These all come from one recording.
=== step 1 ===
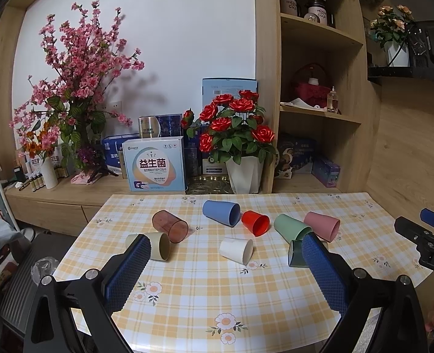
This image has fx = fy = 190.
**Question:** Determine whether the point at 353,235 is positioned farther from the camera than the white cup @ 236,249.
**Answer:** Yes

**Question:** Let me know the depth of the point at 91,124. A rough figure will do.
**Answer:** About 929 millimeters

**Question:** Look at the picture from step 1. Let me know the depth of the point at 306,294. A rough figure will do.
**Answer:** About 317 millimeters

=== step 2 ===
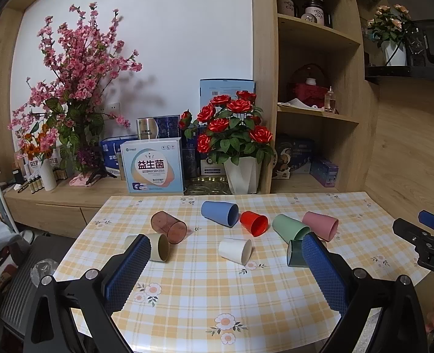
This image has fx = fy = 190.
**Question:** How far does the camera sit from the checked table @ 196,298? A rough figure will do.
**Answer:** About 329 millimeters

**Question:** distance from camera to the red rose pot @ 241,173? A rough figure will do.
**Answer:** About 724 millimeters

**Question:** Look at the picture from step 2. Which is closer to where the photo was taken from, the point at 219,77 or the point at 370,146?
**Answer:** The point at 370,146

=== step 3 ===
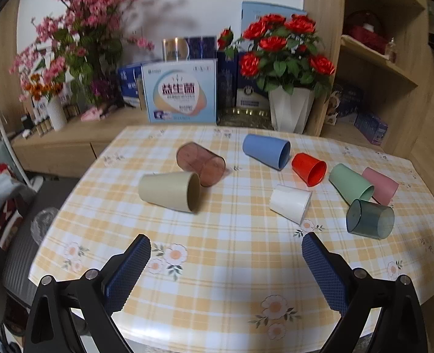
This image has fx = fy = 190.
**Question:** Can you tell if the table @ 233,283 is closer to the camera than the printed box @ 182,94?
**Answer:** Yes

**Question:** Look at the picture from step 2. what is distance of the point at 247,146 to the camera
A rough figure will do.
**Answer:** About 630 millimeters

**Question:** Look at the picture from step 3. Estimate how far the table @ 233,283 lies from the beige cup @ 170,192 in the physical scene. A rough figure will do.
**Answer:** About 174 millimeters

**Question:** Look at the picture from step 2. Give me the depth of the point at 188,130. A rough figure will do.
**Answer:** About 682 millimeters

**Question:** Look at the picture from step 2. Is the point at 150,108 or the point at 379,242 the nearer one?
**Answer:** The point at 379,242

